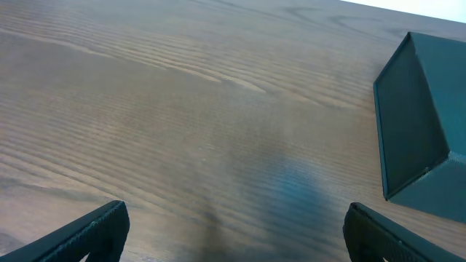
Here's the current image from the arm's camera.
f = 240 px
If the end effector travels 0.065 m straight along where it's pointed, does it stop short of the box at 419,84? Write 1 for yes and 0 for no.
1
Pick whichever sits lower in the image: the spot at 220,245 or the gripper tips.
In the image, the spot at 220,245 appears lower than the gripper tips.
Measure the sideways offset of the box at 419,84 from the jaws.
180 mm right, more or less.
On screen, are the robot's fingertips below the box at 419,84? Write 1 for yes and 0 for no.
1.
